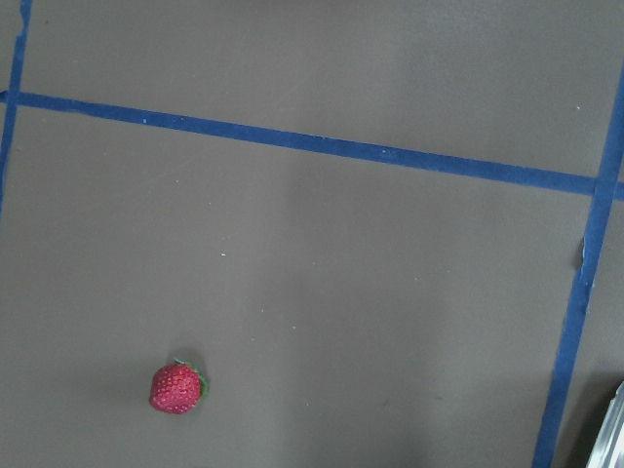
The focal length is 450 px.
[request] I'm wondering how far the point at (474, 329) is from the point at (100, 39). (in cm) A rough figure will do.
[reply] 31
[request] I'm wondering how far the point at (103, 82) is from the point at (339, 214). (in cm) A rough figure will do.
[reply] 19
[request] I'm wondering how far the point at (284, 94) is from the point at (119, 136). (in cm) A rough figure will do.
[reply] 12
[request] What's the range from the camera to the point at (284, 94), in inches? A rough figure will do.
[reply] 11
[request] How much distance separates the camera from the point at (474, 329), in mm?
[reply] 263
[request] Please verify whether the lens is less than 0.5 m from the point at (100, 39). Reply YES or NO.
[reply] YES
